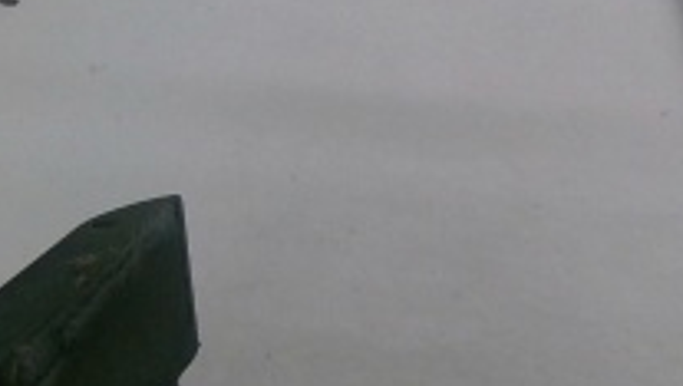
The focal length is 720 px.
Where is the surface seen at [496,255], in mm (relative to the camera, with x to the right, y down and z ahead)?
(31, 13, 141)

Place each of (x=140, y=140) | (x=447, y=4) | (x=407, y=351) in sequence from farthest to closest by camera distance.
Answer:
1. (x=447, y=4)
2. (x=140, y=140)
3. (x=407, y=351)

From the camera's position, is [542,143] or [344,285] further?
[542,143]

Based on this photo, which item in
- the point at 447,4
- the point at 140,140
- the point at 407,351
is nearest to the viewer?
the point at 407,351

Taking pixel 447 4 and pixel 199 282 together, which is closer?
pixel 199 282

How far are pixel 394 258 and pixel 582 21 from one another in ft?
0.287

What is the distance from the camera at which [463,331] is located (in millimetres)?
131

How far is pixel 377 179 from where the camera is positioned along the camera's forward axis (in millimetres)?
151

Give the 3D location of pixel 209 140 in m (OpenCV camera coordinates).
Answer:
(-0.027, -0.011, 0.156)

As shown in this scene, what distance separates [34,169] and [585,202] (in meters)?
0.113

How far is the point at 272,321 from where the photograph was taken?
132mm

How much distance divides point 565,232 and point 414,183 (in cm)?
3.3

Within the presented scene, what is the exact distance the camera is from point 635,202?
0.487ft

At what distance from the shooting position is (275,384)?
0.125 meters

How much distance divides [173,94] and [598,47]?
103 mm

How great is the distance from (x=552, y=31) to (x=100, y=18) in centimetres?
10.9

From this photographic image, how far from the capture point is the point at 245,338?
0.428 ft

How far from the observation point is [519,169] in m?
0.153

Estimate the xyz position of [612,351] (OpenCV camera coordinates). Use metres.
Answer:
(0.051, 0.030, 0.129)

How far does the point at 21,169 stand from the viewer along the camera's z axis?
15.1 cm

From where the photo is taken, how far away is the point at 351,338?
5.14 inches

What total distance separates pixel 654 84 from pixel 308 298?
0.331 ft

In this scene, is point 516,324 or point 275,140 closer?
point 516,324
